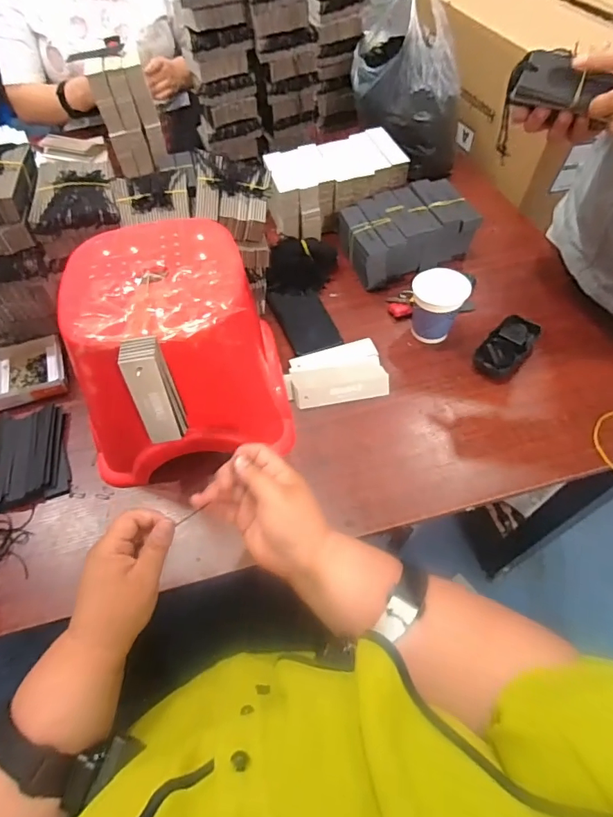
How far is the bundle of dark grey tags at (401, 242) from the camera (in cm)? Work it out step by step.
Edges: (346, 256), (474, 208)
Real span across the view ~ 23.6 cm
Span in pixels = sqrt((474 - 346)**2 + (256 - 208)**2) = 137 px
Focal length ~ 460 px
Depth = focal length * real span / span in pixels = 460 * 23.6 / 137 = 79.2 cm
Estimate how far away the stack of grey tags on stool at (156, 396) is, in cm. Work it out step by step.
Edges: (131, 339), (172, 442)
Real span across the view ~ 11.1 cm
Span in pixels = sqrt((172 - 131)**2 + (442 - 339)**2) = 111 px
Depth = focal length * real span / span in pixels = 460 * 11.1 / 111 = 46.0 cm
